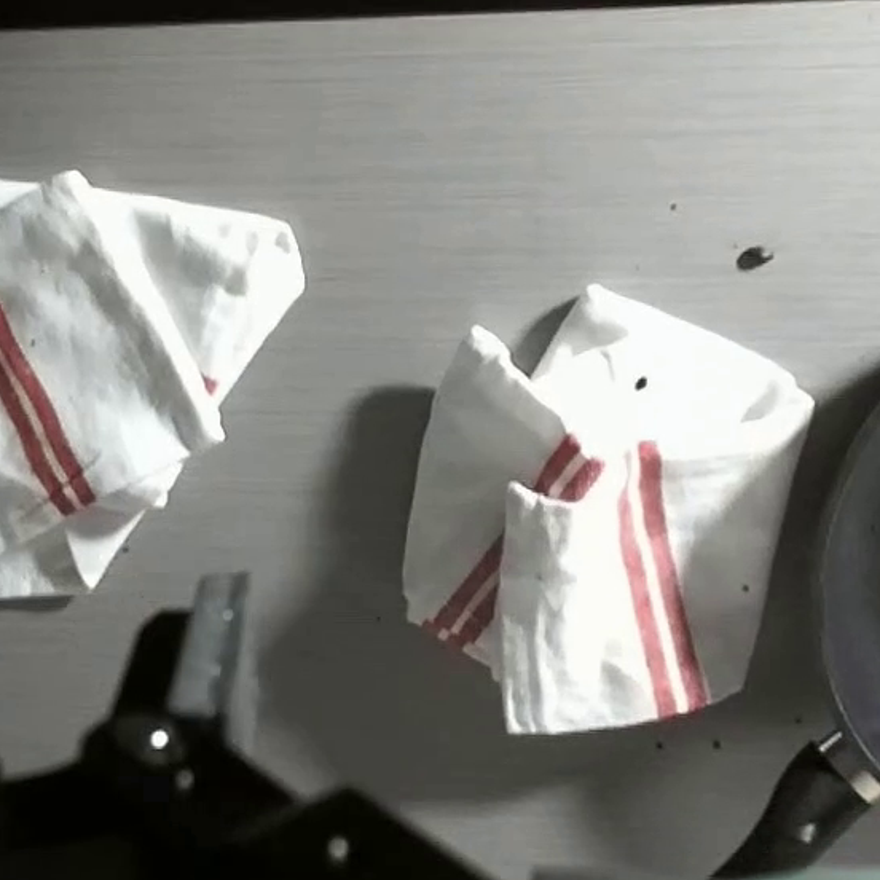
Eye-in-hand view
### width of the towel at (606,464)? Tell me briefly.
In reality, the towel at (606,464) is 168 mm wide.

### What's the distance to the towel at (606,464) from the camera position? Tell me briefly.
The towel at (606,464) sits 503 mm from the camera.

